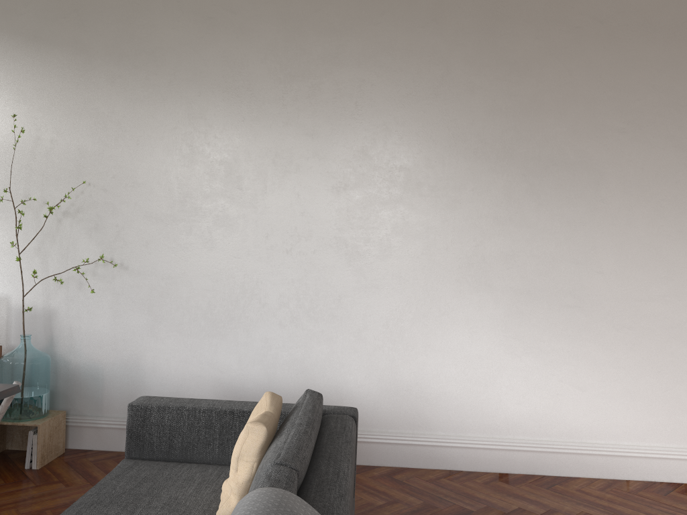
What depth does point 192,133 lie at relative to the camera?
423cm

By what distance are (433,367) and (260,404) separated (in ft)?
5.84

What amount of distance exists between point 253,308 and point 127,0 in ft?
7.75

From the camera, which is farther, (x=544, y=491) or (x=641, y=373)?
(x=641, y=373)

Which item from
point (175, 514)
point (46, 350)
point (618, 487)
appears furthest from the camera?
point (46, 350)

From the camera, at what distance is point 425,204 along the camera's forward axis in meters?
4.18

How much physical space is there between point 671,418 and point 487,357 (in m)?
1.34

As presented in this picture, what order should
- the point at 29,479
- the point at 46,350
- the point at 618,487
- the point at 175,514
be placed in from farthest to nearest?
the point at 46,350 → the point at 618,487 → the point at 29,479 → the point at 175,514

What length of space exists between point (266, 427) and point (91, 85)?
3.08 m

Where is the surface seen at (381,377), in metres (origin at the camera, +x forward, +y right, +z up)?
(4.23, 0.27, -0.76)

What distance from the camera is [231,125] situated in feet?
13.8

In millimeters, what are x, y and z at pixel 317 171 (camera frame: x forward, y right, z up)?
(4204, -183, 701)

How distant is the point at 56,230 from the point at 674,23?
456 cm

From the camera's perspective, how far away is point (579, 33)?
13.4 feet

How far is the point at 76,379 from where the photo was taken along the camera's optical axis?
170 inches

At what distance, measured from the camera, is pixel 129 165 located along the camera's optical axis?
4.26 metres

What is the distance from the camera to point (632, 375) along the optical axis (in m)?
4.15

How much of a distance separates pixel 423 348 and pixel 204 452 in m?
1.71

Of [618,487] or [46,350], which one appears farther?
[46,350]

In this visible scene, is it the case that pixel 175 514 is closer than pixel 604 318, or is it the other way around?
pixel 175 514

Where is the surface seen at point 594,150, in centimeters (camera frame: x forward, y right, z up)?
(412, 174, 83)

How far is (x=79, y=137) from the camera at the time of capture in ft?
14.0

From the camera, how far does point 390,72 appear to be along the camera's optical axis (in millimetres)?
4161
